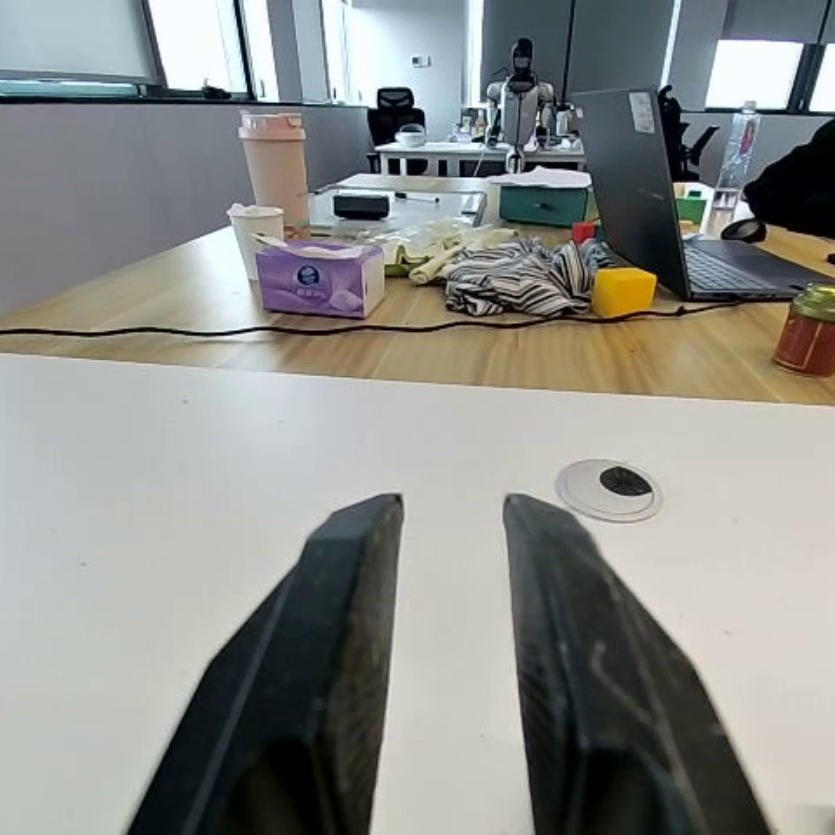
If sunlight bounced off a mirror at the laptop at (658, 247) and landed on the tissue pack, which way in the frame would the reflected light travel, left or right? left
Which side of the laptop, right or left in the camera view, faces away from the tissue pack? right
